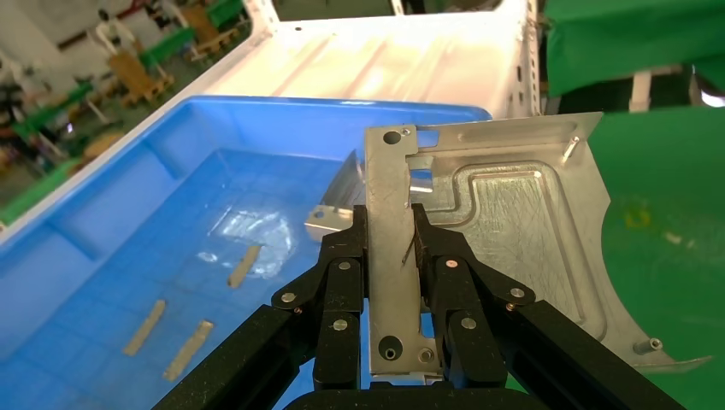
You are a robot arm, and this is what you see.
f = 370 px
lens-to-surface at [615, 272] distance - 0.49 meters
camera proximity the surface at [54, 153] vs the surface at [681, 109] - the surface at [681, 109]
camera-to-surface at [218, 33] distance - 3.98 meters
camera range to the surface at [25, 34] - 3.39 meters
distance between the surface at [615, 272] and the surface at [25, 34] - 4.80 meters
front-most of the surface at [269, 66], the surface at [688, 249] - the surface at [688, 249]
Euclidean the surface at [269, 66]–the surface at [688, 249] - 0.68 meters
